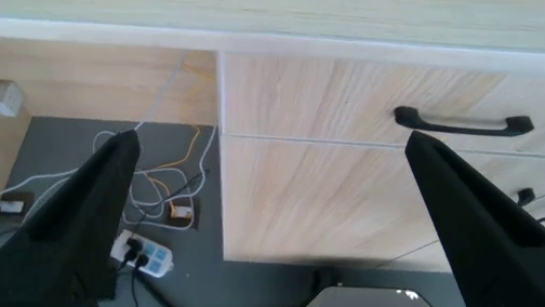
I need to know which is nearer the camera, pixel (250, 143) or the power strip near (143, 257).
Pixel (250, 143) is closer to the camera.
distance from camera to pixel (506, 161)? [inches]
It's roughly 16.7 in from the lens.
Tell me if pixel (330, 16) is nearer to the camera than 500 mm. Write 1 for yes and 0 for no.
1
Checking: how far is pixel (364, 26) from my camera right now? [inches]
It's 10.4 in away.
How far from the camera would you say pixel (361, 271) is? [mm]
I'd say 1040 mm.
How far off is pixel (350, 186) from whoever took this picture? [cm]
It's about 49.1 cm away.
